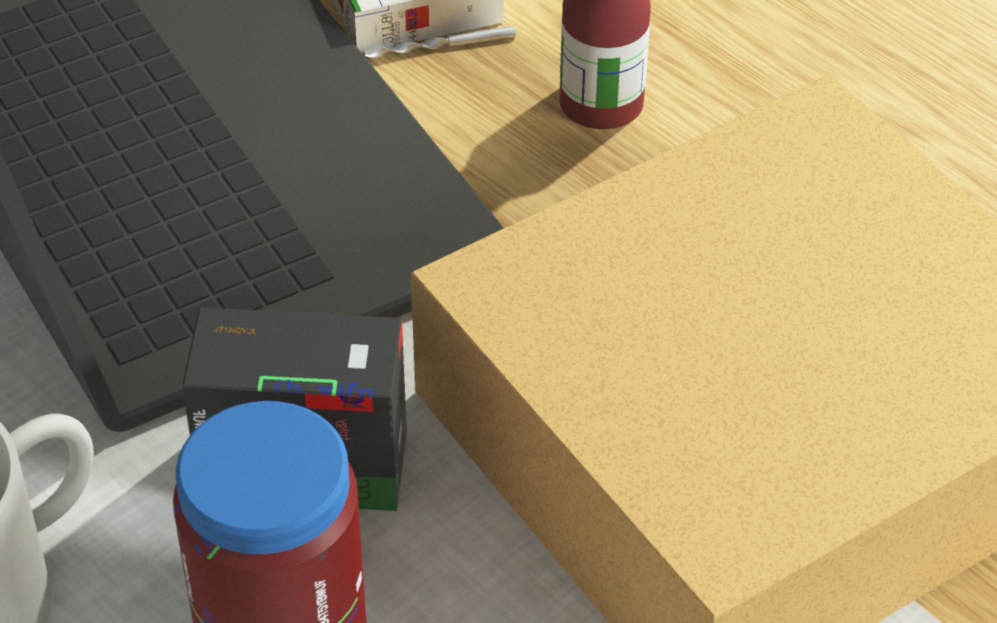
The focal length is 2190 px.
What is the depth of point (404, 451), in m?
0.999
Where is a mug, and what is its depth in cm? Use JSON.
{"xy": [25, 522], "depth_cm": 89.0}
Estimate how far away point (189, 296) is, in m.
1.045
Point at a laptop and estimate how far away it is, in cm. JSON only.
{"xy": [206, 180], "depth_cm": 109.8}
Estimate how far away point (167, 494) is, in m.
0.982
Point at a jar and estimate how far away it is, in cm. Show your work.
Position in the image: (269, 519)
Opposite edges: (175, 521), (359, 508)
Span in pixels = sqrt((359 - 175)**2 + (521 - 508)**2) = 184 px
Actual span ~ 7.0 cm
Distance = focal length * actual span / span in pixels = 2190 * 7.0 / 184 = 83.3 cm
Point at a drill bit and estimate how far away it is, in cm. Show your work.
Position in the image: (445, 41)
Opposite edges: (363, 53), (515, 31)
Span in pixels = sqrt((515 - 363)**2 + (53 - 31)**2) = 154 px
Actual span ~ 8.3 cm
Distance = focal length * actual span / span in pixels = 2190 * 8.3 / 154 = 118.0 cm
